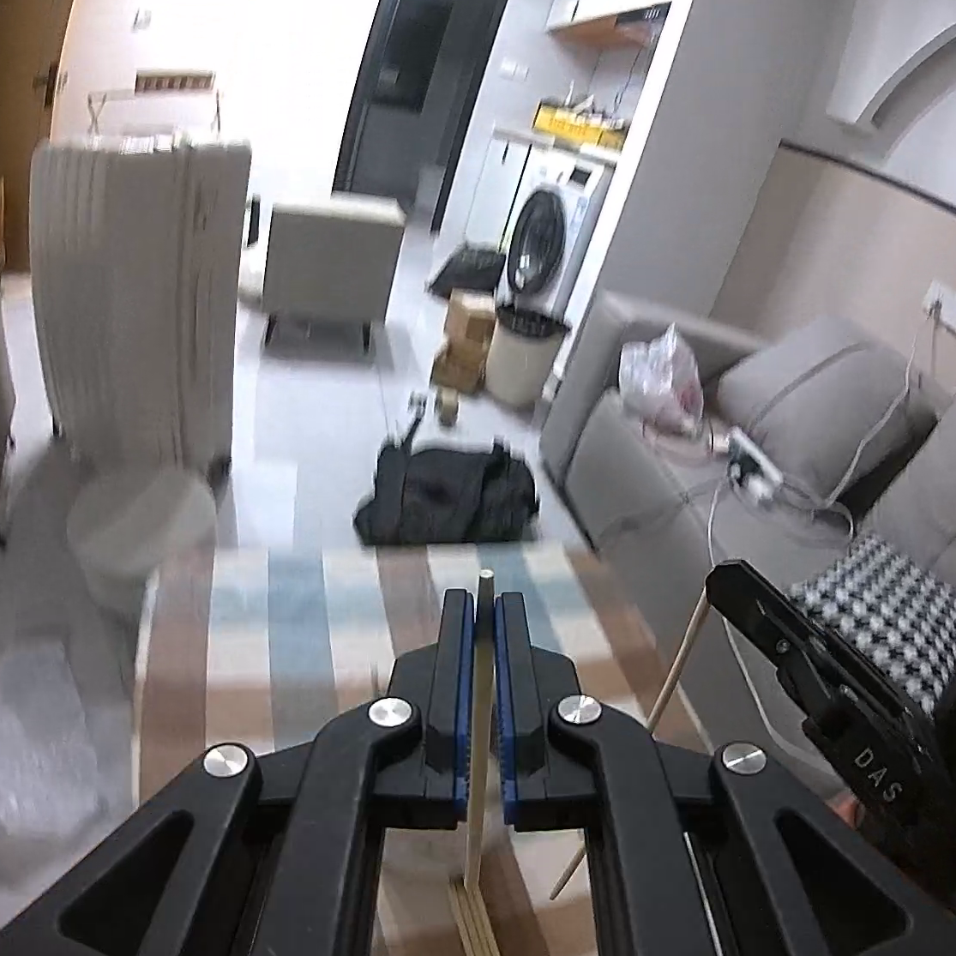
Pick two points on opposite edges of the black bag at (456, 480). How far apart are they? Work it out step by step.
True size ~ 35.9 cm
Opposite edges: (375, 482), (533, 479)
Apparent size = sqrt((533 - 375)**2 + (482 - 479)**2) = 158 px
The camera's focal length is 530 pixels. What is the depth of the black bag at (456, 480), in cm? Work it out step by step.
Depth = focal length * true size / apparent size = 530 * 35.9 / 158 = 120.4 cm
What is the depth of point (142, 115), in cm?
160.5
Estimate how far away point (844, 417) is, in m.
0.943
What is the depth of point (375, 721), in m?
0.074
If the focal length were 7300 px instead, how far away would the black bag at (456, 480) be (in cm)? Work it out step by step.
Depth = focal length * true size / apparent size = 7300 * 35.9 / 158 = 1658.7 cm
